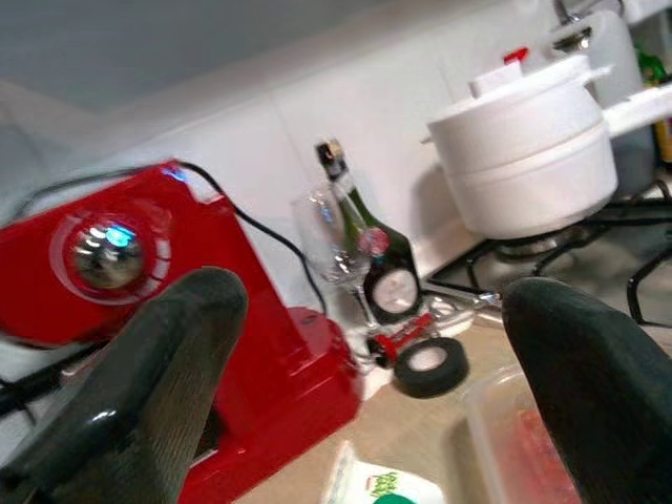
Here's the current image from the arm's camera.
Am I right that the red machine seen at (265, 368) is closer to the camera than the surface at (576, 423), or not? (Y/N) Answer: N
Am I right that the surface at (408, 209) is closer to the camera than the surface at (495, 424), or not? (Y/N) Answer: N
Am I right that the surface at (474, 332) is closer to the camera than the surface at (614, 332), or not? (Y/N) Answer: N
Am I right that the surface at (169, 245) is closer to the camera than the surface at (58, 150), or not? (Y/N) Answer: Y
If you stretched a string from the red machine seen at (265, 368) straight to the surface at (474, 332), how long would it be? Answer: around 22.0 cm
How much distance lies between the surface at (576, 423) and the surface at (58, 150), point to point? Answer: around 56.2 cm
